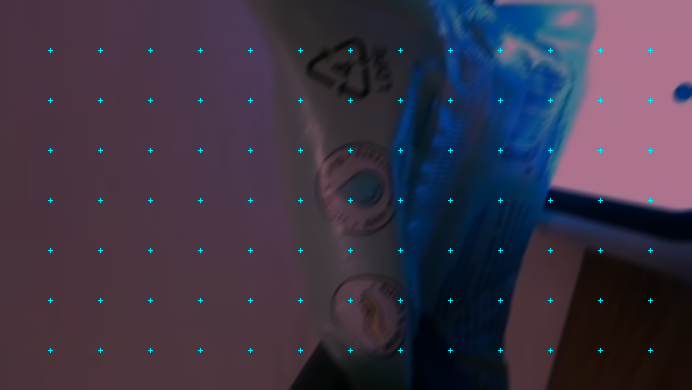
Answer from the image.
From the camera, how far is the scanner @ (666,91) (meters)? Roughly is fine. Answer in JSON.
{"answer_m": 0.09}
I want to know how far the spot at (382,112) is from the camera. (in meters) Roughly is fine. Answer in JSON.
{"answer_m": 0.07}
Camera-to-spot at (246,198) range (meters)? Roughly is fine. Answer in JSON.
{"answer_m": 0.21}
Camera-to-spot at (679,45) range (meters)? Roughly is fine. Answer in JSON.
{"answer_m": 0.09}
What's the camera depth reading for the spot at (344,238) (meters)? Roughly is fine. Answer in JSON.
{"answer_m": 0.07}
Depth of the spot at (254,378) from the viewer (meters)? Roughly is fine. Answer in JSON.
{"answer_m": 0.25}
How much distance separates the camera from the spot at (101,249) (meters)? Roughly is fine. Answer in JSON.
{"answer_m": 0.22}
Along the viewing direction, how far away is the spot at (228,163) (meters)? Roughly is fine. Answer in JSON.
{"answer_m": 0.21}
